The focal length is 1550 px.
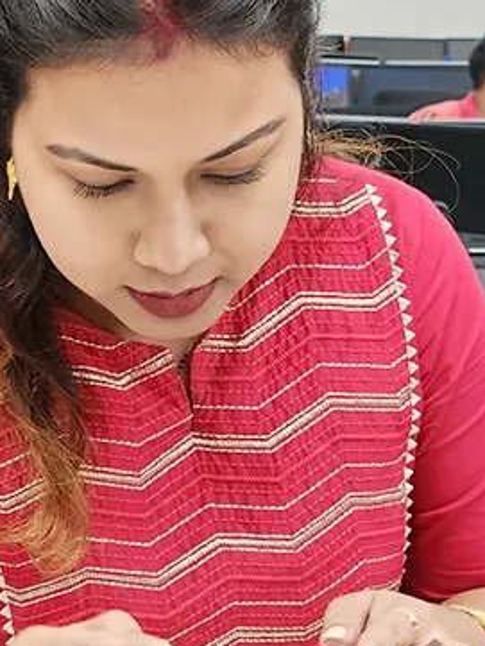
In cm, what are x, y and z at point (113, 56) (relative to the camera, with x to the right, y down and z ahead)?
(-7, -15, 86)

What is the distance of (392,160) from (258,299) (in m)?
1.87

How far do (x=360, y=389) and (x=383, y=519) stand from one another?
0.09m

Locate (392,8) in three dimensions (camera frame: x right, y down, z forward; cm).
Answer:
(102, -214, 1054)

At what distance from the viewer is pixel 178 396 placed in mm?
1025

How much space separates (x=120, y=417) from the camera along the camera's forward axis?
102cm

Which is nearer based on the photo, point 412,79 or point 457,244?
point 457,244

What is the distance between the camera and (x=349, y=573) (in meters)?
1.04

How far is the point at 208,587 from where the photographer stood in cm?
100

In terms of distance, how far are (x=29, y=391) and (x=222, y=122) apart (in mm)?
237

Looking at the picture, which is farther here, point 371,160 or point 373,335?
point 371,160

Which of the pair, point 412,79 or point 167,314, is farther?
point 412,79

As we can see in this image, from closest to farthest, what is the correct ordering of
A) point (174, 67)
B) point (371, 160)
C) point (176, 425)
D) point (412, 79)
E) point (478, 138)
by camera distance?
point (174, 67), point (176, 425), point (371, 160), point (478, 138), point (412, 79)

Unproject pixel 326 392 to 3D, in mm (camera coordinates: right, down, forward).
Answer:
(57, 48, 1055)

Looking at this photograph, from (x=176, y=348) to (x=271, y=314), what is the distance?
74 millimetres

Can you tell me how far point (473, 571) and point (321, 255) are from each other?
0.82 ft

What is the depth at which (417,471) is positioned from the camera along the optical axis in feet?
3.61

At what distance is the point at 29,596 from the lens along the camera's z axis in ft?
3.25

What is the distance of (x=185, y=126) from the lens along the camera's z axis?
86 centimetres

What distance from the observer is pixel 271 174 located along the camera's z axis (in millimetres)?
911

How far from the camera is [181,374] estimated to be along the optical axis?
3.41 feet

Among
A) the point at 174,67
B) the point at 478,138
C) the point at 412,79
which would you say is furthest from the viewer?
the point at 412,79

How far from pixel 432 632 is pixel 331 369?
0.80ft
